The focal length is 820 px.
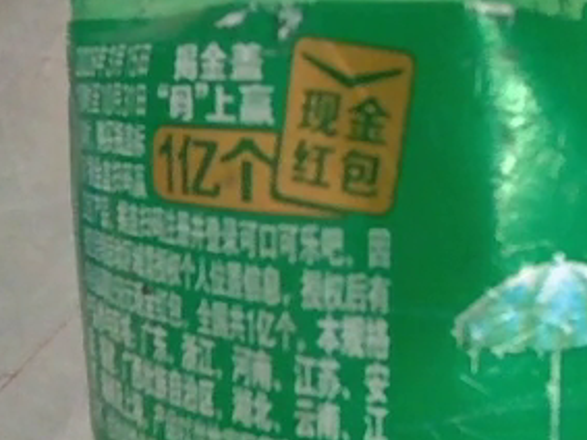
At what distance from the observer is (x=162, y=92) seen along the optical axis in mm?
52

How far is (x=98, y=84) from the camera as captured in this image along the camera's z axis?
56mm

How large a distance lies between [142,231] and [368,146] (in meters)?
0.016

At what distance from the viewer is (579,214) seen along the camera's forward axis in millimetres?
46

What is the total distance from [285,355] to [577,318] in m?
0.018

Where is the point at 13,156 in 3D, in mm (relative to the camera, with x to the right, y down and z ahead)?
(-79, -18, 246)

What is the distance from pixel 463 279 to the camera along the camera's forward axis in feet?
0.154

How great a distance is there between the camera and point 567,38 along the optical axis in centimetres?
4.5

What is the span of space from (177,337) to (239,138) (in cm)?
1.4

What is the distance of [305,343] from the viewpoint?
0.049 meters

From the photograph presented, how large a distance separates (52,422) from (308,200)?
0.200 meters

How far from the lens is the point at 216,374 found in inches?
2.08

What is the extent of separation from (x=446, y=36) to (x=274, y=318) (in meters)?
0.020

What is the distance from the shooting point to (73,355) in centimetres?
23.4

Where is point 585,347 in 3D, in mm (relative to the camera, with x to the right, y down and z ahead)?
(18, 8, 47)

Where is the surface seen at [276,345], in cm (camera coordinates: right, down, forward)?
(-0.1, 0.8, 5.0)

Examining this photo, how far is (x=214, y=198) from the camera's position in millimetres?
51
